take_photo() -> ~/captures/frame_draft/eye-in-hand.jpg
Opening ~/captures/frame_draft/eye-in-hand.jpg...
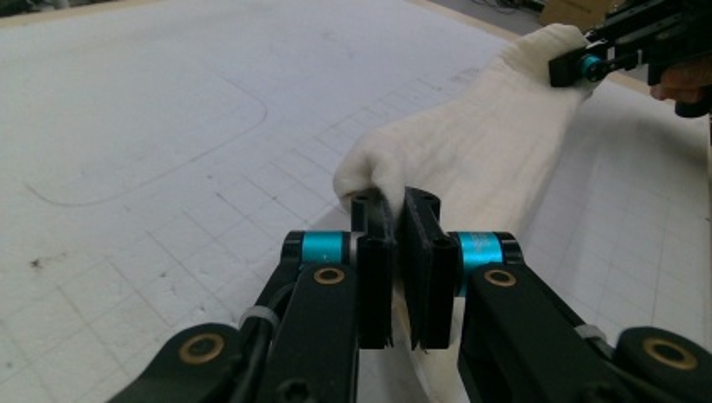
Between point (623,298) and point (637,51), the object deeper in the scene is point (637,51).
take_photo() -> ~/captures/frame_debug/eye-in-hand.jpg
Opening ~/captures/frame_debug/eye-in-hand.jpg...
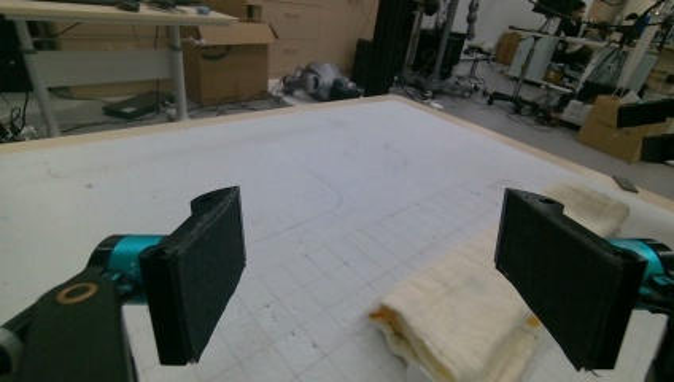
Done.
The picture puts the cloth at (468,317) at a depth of 206mm.
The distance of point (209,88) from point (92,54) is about 791mm.
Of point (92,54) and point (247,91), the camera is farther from point (247,91).
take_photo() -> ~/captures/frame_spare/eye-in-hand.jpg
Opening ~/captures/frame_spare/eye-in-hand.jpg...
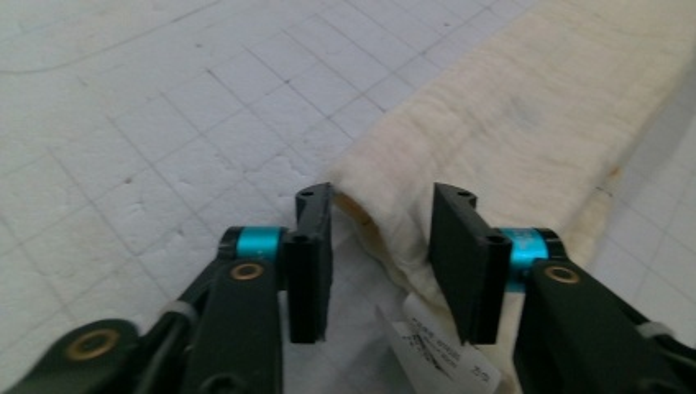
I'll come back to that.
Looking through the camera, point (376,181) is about 95mm away.
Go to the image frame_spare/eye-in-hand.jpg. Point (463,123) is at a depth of 124mm.
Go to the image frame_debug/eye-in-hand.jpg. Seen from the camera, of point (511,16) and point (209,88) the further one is point (511,16).
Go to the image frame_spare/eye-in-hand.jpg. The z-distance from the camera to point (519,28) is 149mm.
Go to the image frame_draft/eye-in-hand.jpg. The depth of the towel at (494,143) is 214mm.
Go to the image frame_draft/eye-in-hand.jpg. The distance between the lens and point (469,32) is 442mm.
